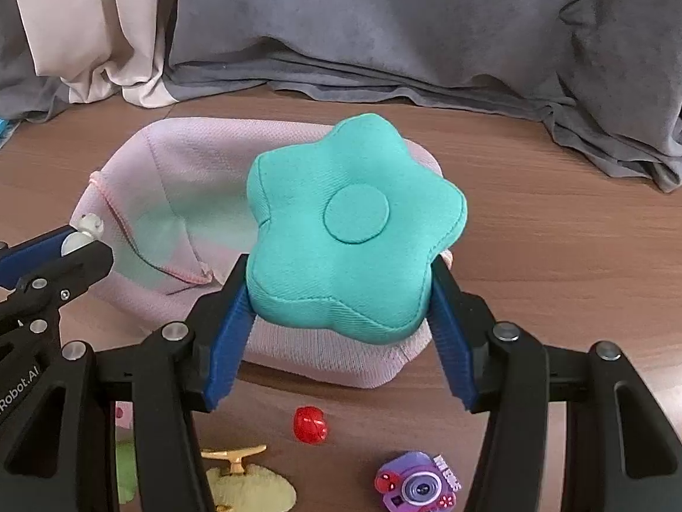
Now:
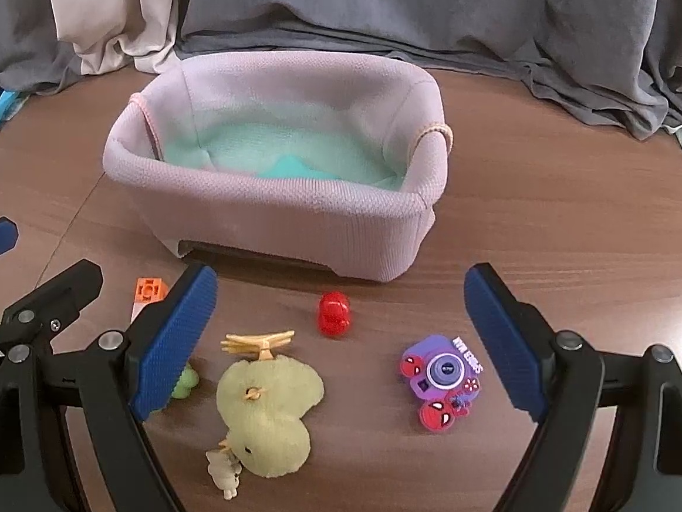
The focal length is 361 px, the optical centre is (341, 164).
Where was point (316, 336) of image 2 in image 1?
[291, 442]
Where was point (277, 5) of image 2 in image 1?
[267, 38]
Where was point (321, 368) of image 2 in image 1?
[295, 476]
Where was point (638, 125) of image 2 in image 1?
[665, 177]
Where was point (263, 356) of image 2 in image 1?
[233, 469]
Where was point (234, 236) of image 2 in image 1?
hidden
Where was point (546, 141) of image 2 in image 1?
[565, 201]
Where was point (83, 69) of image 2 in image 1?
[71, 97]
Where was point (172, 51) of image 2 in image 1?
[161, 82]
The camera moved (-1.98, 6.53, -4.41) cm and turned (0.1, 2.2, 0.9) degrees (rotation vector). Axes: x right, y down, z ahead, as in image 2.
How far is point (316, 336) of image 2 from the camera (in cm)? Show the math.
Same point in image 1: (291, 442)
Lens distortion: too large to triangulate
Depth ≈ 23.4 cm
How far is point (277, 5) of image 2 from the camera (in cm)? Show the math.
Same point in image 1: (267, 38)
Lens distortion: too large to triangulate
Depth ≈ 44.7 cm
